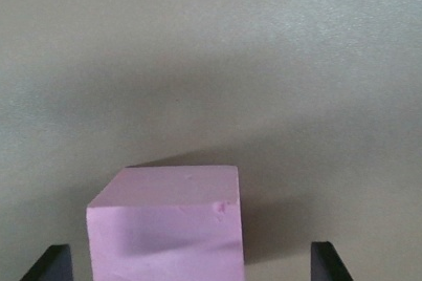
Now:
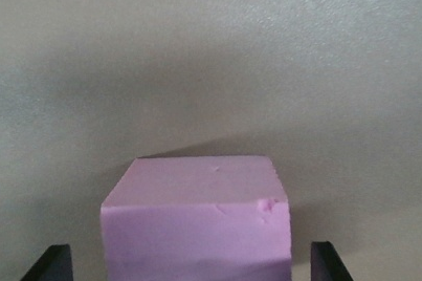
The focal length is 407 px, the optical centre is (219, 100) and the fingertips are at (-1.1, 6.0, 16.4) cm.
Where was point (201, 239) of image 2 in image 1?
[168, 234]
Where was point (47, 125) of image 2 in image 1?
[49, 138]
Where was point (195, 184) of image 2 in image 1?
[167, 189]
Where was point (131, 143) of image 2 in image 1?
[122, 153]
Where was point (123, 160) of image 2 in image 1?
[114, 169]
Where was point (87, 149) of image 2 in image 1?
[83, 159]
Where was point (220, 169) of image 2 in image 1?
[192, 177]
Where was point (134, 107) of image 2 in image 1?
[124, 122]
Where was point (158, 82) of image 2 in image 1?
[145, 100]
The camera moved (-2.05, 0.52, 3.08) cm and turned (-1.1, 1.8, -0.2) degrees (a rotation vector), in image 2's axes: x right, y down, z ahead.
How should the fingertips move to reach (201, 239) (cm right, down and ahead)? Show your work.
Match in image 1: (168, 234)
Lens distortion: small
With the camera's turn undone = (168, 234) rotated by (1.1, -1.8, 0.2) degrees = (155, 226)
Disparity in x = 155 - 201 = -46 px
Pixels from centre = 155 - 219 = -64 px
Depth = (focal length * move right - pixels from centre * move ahead) / disparity = (407 * (-2.05) - (-64) * 3.08) / (-46) = (-834.35 - (-197.12)) / (-46) = -637.23 / (-46) = 13.9 cm
Right of the camera = (x - centre x) * depth / focal length = (201 - 219) * 13.9 / 407 = -0.6 cm
Down from the camera = (y - centre y) * depth / focal length = (239 - 100) * 13.9 / 407 = 4.7 cm
From the fingertips = (right, down, depth) - fingertips = (-0.6, 4.7, 13.9) - (-1.1, 6.0, 16.4) = (0.5, -1.3, -2.5) cm
Between the fingers? maybe
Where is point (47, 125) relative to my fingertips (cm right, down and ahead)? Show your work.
Match in image 1: (49, 138)
Lens distortion: small
With the camera's turn undone = (49, 138) rotated by (1.1, -1.8, 0.2) degrees = (34, 130)
Disparity in x = 34 - 47 = -13 px
Pixels from centre = 34 - 219 = -185 px
Depth = (focal length * move right - pixels from centre * move ahead) / disparity = (407 * (-2.05) - (-185) * 3.08) / (-13) = (-834.35 - (-569.8)) / (-13) = -264.55 / (-13) = 20.4 cm
Right of the camera = (x - centre x) * depth / focal length = (47 - 219) * 20.4 / 407 = -8.6 cm
Down from the camera = (y - centre y) * depth / focal length = (125 - 100) * 20.4 / 407 = 1.3 cm
From the fingertips = (right, down, depth) - fingertips = (-8.6, 1.3, 20.4) - (-1.1, 6.0, 16.4) = (-7.5, -4.7, 4.0) cm
Between the fingers? no
